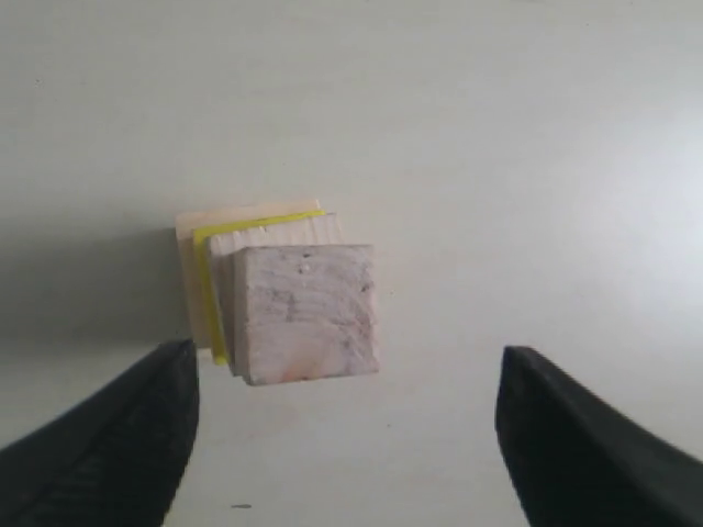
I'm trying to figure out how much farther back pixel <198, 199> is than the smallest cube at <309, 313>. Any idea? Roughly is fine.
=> 21 cm
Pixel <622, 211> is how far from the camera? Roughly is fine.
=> 47 cm
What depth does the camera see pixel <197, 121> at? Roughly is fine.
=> 37 cm
